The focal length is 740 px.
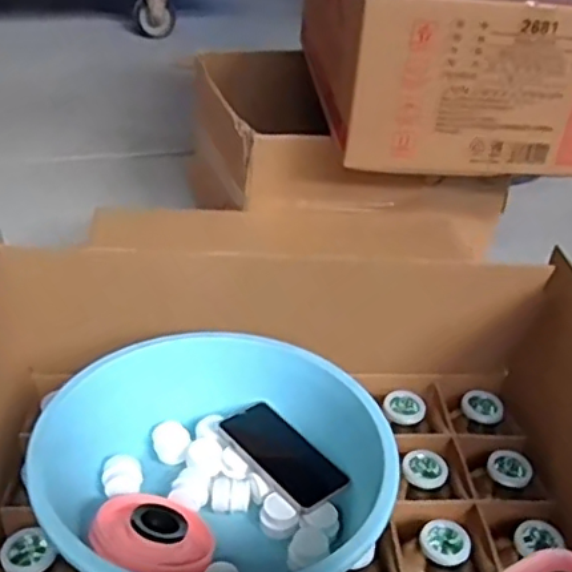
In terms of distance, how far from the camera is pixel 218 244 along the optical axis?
1.356m

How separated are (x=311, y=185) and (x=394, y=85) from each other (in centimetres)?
26.9

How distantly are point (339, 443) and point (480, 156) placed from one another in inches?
25.30

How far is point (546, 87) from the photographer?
47.81 inches

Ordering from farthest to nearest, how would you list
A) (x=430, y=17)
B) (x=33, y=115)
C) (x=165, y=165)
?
1. (x=33, y=115)
2. (x=165, y=165)
3. (x=430, y=17)

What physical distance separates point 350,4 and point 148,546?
0.881 metres

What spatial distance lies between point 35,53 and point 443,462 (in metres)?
2.111

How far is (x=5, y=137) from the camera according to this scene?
2.564 m

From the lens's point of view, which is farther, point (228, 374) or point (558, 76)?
point (558, 76)

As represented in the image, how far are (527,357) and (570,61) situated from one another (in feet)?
1.659

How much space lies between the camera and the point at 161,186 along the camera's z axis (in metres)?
1.933

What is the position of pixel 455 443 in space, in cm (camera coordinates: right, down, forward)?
(21.7, 20.1, 92.6)

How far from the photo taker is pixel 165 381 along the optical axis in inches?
33.98

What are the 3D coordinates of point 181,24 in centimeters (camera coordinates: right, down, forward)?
(-34.4, -85.7, 261.8)

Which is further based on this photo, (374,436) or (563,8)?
(563,8)

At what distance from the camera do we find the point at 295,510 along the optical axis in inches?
30.45

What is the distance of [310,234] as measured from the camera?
142.5 centimetres

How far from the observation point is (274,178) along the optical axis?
134.7 cm

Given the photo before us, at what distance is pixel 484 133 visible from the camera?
4.042ft

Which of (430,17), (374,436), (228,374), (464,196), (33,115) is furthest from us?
(33,115)

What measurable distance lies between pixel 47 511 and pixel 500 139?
0.928 m

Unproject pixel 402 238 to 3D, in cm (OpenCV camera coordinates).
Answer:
(22.8, -8.9, 147.0)

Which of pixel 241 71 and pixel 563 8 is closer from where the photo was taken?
pixel 563 8
